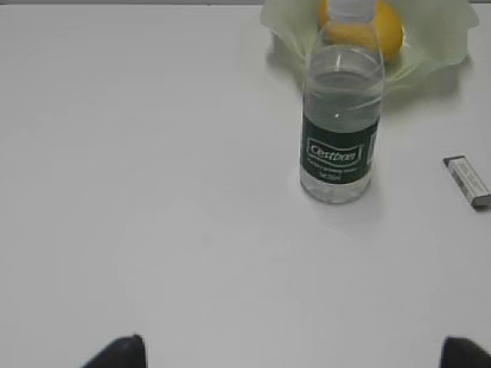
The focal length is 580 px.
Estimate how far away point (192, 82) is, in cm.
58.3
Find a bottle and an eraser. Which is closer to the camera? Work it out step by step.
Bottle: pixel (344, 83), depth ~ 39.8 cm
Eraser: pixel (469, 181), depth ~ 48.5 cm
Depths: 39.8 < 48.5
Closer: bottle
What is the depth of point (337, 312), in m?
0.409
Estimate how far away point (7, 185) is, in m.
0.485
